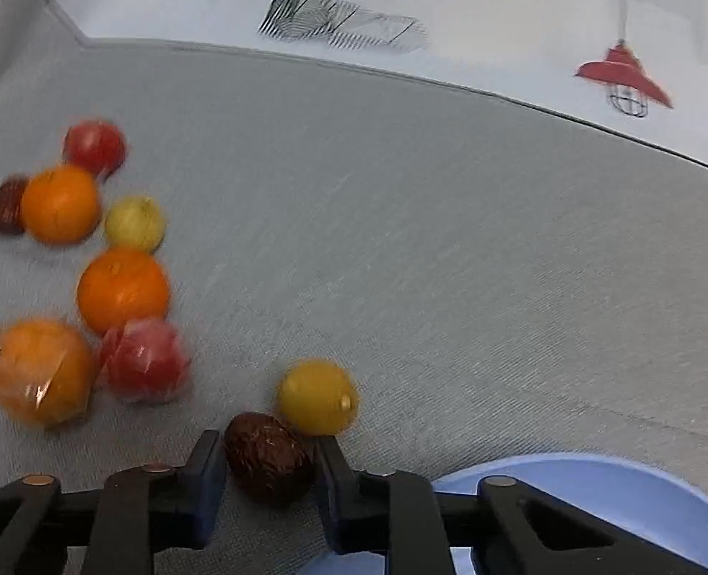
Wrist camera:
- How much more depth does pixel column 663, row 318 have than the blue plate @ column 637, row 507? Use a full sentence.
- The difference in camera distance, pixel column 663, row 318 minus the blue plate @ column 637, row 507, is 0.082 m.
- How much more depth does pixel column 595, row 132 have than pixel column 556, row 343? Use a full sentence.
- The difference in camera distance, pixel column 595, row 132 minus pixel column 556, row 343, is 0.105 m.
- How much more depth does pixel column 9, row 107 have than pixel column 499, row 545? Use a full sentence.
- The difference in camera distance, pixel column 9, row 107 minus pixel column 499, row 545, is 0.213 m.
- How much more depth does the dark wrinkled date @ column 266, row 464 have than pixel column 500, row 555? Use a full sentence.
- The difference in camera distance, the dark wrinkled date @ column 266, row 464 minus pixel column 500, row 555, is 0.071 m.
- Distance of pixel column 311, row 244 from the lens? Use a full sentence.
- Pixel column 311, row 244 has a depth from the camera of 0.236 m.
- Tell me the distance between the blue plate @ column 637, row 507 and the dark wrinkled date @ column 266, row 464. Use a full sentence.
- Measured in 3D, the distance from the blue plate @ column 637, row 507 to the dark wrinkled date @ column 266, row 464 is 0.119 m.
